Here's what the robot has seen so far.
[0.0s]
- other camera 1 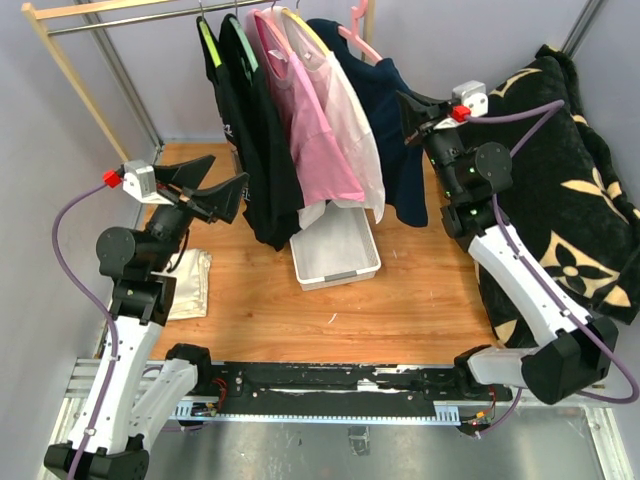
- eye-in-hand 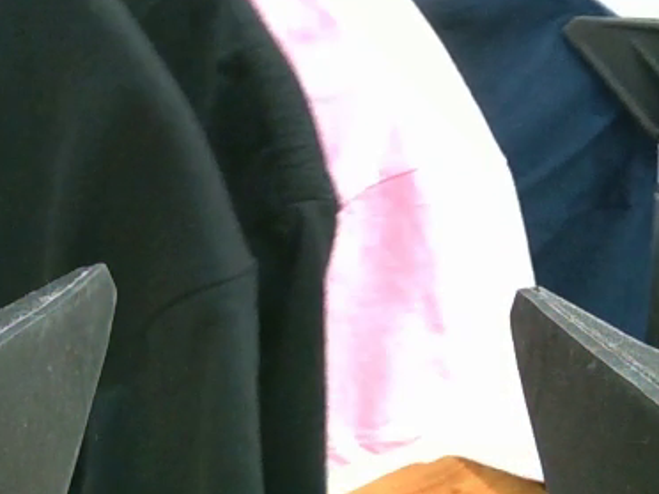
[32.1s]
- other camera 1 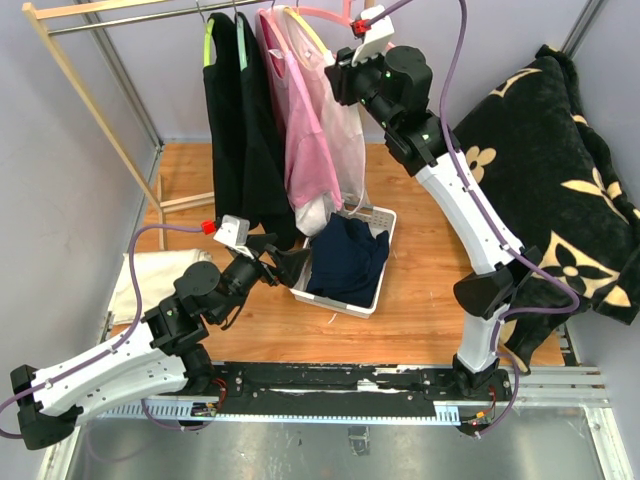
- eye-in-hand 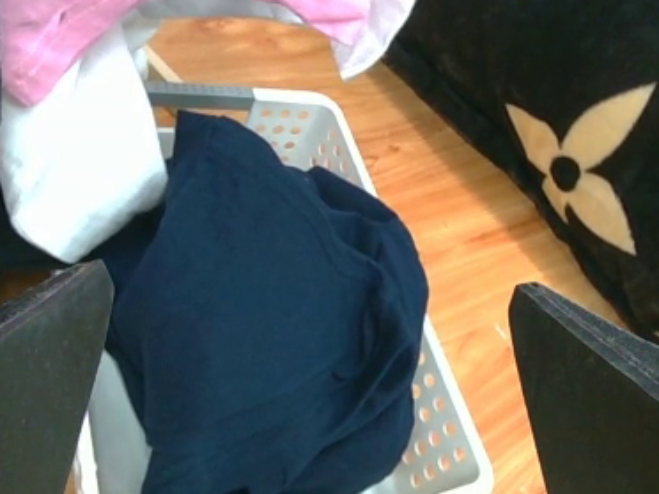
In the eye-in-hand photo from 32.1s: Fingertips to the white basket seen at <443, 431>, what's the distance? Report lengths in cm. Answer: approximately 28.1 cm
